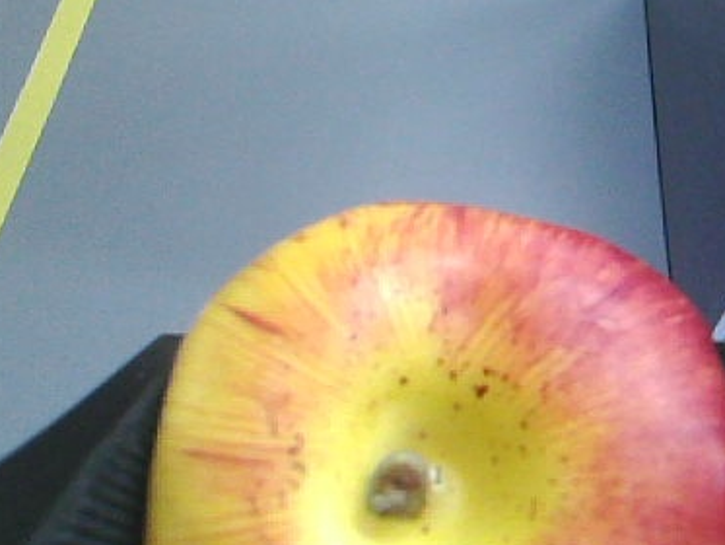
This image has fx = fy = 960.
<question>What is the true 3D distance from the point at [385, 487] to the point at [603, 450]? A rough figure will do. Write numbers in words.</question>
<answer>Two centimetres</answer>
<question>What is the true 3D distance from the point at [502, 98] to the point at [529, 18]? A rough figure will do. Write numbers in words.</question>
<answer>Nineteen centimetres</answer>
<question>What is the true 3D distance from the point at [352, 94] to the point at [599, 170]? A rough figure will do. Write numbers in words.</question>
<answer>Forty-one centimetres</answer>
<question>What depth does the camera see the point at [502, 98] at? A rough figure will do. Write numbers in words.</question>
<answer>One hundred fifty centimetres</answer>
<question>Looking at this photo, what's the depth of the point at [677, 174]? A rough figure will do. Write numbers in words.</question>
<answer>One hundred thirty-three centimetres</answer>
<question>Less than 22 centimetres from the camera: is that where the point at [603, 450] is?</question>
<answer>Yes</answer>
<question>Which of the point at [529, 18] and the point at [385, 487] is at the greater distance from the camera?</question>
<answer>The point at [529, 18]</answer>
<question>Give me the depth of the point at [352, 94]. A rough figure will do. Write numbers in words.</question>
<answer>One hundred fifty-one centimetres</answer>
